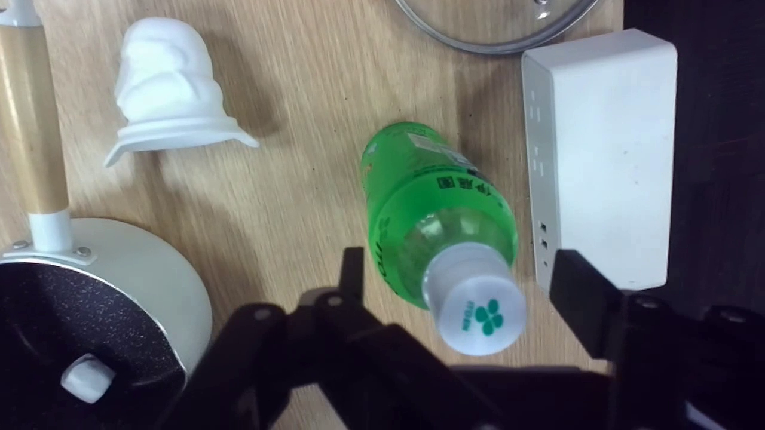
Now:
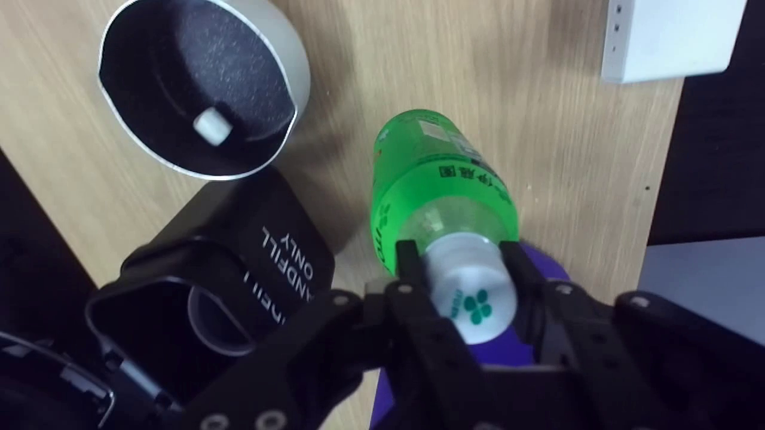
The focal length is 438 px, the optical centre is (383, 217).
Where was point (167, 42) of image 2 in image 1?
[28, 286]
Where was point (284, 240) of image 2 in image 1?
out of view
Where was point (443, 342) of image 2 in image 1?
on the gripper
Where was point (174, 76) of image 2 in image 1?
[38, 321]
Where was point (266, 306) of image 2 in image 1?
out of view
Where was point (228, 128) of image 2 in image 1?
[109, 377]
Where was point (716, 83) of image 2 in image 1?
hidden
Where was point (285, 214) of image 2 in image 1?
out of view
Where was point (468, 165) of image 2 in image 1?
moved
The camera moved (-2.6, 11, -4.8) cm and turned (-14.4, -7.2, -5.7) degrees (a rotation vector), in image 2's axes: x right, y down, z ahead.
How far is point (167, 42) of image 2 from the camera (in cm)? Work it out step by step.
In image 1: (28, 286)
Lens distortion: small
Corrected for the turn = (28, 286) rotated by (14.4, 7.2, 5.7) degrees = (111, 144)
Shift in y = 144 - 42 = 102 px
Pixels from centre = 144 - 217 = -73 px
Depth = (focal length · move down - pixels from centre · move ahead) / shift = (438 · 11 - (-73) · (-4.8)) / 102 = (4818 - 350.4) / 102 = 4467.6 / 102 = 43.8 cm
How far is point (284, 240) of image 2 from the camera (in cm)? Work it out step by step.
In image 1: out of view, so can't triangulate
Depth ≈ 43.3 cm
